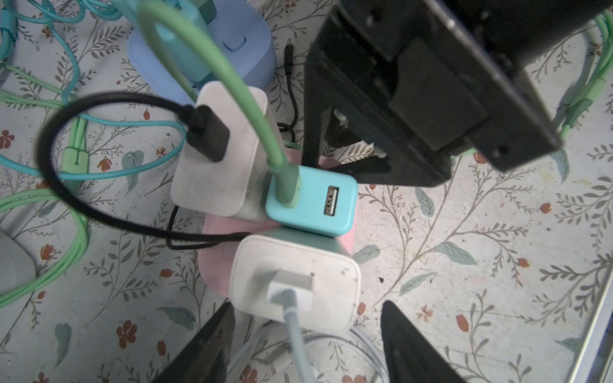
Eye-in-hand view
Q1. What's the camera depth reading for point x=420, y=324?
A1. 6 inches

Q2. Work out how much farther the floral worktop at x=464, y=265 lies from the camera than point x=207, y=150 does.
A2. 3 inches

Q3. Can you tell how much farther the camera is from point x=122, y=86 than from point x=286, y=364?
A3. 2 inches

Q4. Determine whether point x=457, y=315 is located at a distance greater than 3.8 inches from the camera. Write 1 for yes and 0 for no.
A4. 1

